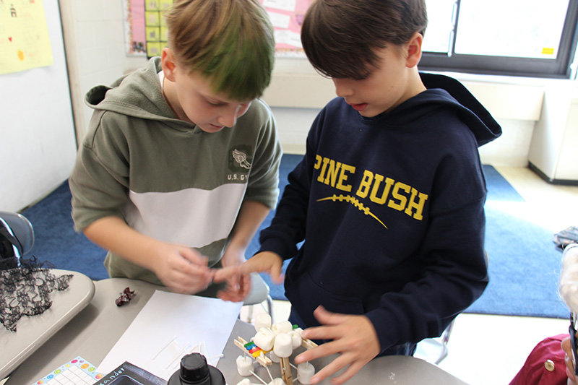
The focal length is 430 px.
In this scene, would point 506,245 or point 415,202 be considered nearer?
point 415,202

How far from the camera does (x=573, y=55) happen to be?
3.69m

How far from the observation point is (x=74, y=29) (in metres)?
2.90

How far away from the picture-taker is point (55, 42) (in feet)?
9.22

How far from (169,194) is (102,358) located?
341 mm

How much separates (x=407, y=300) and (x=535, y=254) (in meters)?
2.21

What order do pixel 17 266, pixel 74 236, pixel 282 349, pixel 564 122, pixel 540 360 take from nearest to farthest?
pixel 282 349 → pixel 17 266 → pixel 540 360 → pixel 74 236 → pixel 564 122

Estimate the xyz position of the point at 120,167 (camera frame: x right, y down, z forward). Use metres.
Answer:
(-0.33, -0.05, 0.83)

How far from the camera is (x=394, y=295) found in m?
0.72

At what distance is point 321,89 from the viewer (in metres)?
3.73

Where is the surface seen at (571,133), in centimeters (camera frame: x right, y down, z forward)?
(219, -45, 334)

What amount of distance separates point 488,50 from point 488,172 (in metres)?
1.10

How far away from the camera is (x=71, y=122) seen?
3.10 m

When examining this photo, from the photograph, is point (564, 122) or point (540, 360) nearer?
point (540, 360)

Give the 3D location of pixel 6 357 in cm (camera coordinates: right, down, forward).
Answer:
(-43, 25, 65)

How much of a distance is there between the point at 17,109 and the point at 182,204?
2147 mm

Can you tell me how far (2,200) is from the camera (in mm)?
2482

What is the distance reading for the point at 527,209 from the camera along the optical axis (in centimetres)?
308

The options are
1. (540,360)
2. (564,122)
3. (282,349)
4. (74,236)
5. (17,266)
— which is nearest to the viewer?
(282,349)

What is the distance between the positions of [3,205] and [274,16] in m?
2.48

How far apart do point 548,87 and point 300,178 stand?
11.4 ft

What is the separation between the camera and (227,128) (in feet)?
3.04
